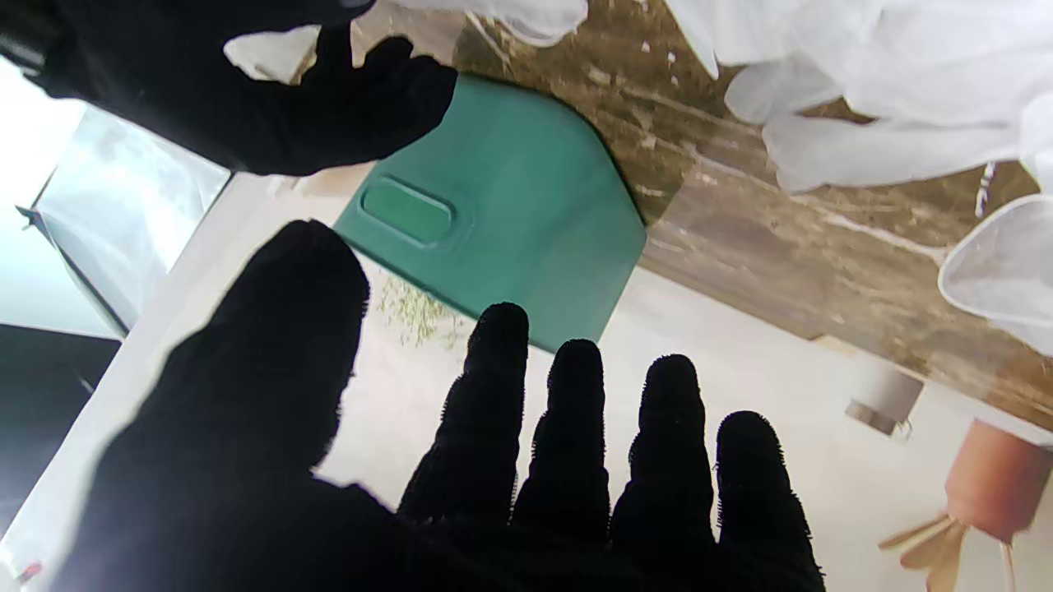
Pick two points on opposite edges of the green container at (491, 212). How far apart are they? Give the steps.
Actual size ≈ 14.3 cm
Opposite edges: (452, 306), (568, 108)
Size in pixels = √((568 - 452)² + (306 - 108)²) = 229 px
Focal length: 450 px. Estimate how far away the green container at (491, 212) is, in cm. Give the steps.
Distance = focal length × actual size / size in pixels = 450 × 14.3 / 229 = 28.1 cm
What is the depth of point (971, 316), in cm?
26.6
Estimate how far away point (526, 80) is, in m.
0.282
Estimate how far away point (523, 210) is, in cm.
27.3
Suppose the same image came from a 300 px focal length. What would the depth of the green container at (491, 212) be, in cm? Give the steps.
Distance = focal length × actual size / size in pixels = 300 × 14.3 / 229 = 18.7 cm
